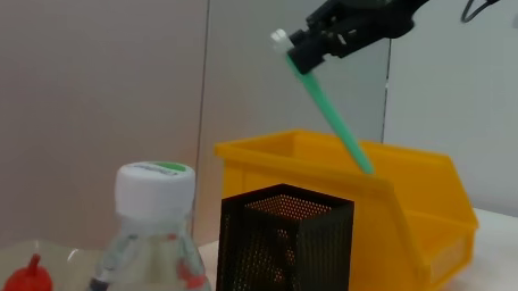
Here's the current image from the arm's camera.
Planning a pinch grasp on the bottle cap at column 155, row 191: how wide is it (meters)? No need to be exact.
About 0.03 m.
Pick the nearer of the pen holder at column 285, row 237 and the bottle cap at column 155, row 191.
The bottle cap is closer.
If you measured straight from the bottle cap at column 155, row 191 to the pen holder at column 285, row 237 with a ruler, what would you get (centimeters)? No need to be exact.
Roughly 21 cm in a straight line.
